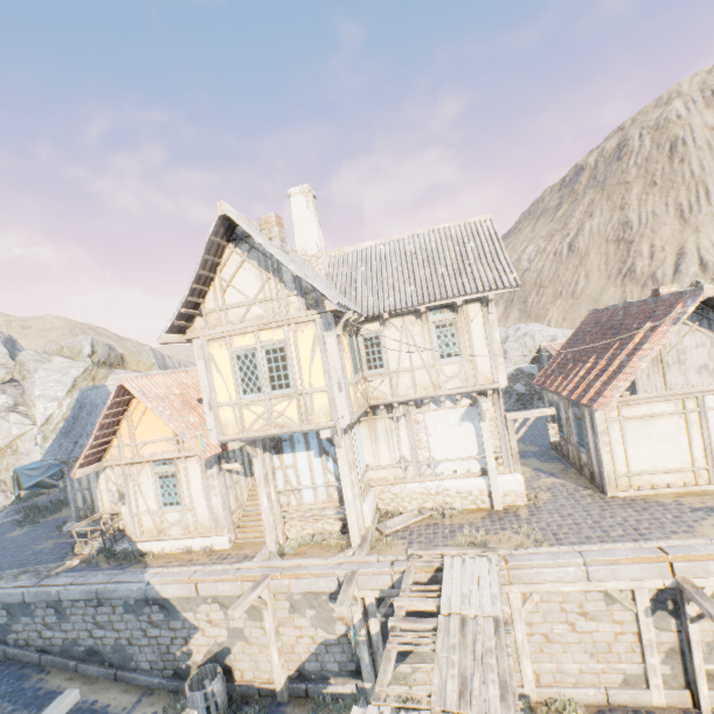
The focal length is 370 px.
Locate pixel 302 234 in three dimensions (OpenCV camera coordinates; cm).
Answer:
(-208, -465, 1419)

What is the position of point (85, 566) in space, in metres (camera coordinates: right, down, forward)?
(-9.58, 7.38, 13.13)

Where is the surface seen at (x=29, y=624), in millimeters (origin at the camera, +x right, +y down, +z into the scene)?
(-10730, 8770, 12170)

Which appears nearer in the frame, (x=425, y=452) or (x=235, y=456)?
(x=425, y=452)

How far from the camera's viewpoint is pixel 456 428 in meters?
12.9

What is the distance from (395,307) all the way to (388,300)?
505 mm

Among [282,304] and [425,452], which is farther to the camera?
[425,452]

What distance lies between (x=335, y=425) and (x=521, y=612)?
6365 millimetres

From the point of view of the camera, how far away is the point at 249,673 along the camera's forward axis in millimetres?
10659

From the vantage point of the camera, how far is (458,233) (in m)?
13.7

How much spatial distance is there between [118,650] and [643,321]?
19742 mm

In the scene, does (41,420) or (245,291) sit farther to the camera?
(41,420)

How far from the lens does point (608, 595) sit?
873 centimetres

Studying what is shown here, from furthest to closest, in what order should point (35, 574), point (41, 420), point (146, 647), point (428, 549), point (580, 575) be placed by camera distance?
point (41, 420) > point (35, 574) > point (146, 647) > point (428, 549) > point (580, 575)

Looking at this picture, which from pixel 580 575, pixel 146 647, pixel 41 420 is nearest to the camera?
pixel 580 575

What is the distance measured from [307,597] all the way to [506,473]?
731 centimetres

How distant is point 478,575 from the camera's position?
866 cm

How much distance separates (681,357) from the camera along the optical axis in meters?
11.3

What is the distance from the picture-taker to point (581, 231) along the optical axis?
212 ft

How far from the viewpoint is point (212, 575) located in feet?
35.5

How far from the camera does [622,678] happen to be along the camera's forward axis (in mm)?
8743

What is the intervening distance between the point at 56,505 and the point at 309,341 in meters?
21.4

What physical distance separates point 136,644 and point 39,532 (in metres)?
10.3
